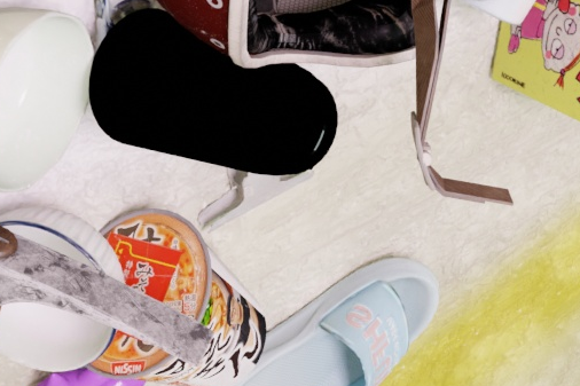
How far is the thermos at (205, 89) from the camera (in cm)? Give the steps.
Opposite edges: (94, 54), (328, 151)
Actual size parallel to the image plane ≈ 17.4 cm
Size in the image = √((328 - 94)² + (151 - 54)²) = 253 px
Focal length ≈ 1050 px
Depth = focal length · actual size / size in the image = 1050 · 17.4 / 253 = 72.2 cm
